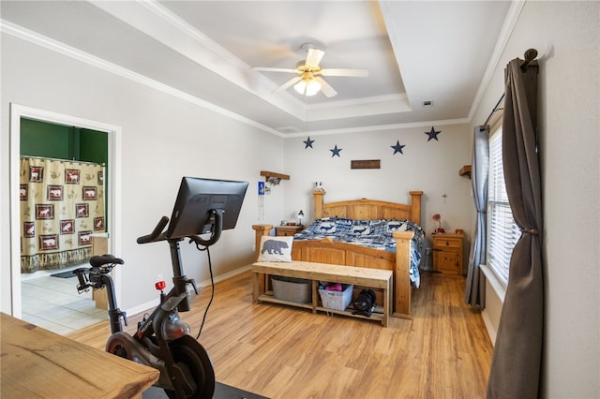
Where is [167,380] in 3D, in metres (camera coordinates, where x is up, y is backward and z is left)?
(-1.00, -1.66, 0.73)

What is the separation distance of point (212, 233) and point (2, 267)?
1912 millimetres

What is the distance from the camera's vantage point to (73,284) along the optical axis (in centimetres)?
421

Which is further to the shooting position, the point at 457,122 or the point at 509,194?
the point at 457,122

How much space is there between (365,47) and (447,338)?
9.50 feet

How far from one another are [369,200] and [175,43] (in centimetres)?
392

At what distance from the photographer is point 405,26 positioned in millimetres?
2328

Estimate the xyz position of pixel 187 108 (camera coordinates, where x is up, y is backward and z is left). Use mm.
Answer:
(1166, -3859, 1430)

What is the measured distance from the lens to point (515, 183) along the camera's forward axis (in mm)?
1632

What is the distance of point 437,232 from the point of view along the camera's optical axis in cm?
495

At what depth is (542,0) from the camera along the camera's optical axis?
5.17 feet

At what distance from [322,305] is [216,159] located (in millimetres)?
2503

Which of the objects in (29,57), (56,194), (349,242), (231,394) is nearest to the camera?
(231,394)

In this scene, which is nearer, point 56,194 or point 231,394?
point 231,394

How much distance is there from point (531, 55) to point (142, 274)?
12.2ft

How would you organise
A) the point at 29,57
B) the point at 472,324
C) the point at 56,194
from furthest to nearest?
the point at 56,194 > the point at 472,324 > the point at 29,57

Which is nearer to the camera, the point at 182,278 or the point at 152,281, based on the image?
the point at 182,278

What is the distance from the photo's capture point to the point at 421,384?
2.04 m

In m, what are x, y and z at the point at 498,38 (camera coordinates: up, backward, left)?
(1.34, -2.51, -1.65)

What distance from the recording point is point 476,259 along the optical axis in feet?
10.6

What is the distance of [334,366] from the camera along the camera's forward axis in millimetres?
2240

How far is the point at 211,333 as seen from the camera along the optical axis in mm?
2752

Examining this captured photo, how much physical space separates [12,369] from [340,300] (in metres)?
2.78
